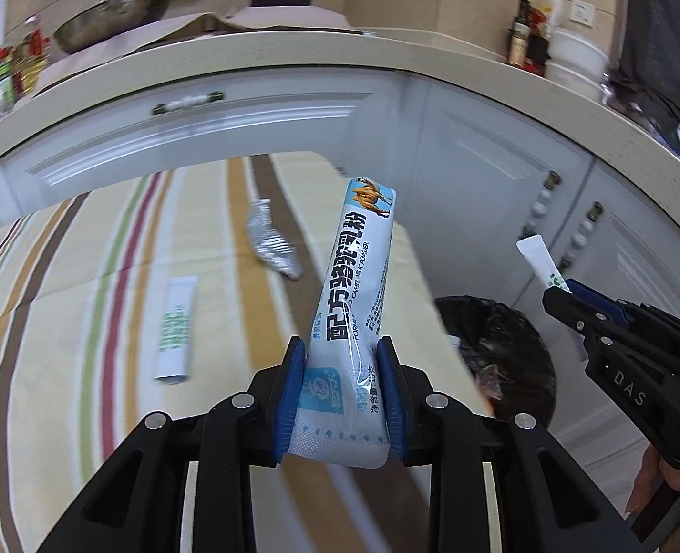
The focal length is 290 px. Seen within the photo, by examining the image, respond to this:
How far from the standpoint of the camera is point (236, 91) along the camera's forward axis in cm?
38.6

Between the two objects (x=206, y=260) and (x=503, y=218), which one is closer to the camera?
(x=206, y=260)

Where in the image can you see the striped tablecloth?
(55, 299)

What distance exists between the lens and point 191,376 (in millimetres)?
153

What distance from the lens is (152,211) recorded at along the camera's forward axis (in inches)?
10.67

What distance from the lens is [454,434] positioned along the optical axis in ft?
0.208

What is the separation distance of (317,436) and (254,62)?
1.571 feet

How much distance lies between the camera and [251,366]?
0.535 ft

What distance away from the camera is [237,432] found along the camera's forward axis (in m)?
0.065

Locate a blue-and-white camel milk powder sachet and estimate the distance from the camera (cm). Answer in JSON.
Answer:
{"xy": [358, 299], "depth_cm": 11.7}

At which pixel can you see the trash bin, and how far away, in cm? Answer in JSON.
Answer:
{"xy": [508, 347], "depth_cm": 43.8}

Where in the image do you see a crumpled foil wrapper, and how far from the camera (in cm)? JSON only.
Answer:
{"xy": [270, 242], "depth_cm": 22.4}

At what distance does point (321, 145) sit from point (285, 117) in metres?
0.098

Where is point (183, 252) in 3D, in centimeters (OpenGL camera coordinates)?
(-13.4, 2.0, -22.7)

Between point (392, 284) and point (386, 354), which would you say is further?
point (392, 284)

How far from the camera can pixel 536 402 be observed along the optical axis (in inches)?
13.35

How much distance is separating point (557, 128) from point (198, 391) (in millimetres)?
445

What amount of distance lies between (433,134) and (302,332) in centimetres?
48.9

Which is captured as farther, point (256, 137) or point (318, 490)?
point (256, 137)

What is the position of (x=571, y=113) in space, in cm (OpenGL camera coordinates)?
(27.7, 19.4, -22.7)

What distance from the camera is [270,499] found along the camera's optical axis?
111 millimetres
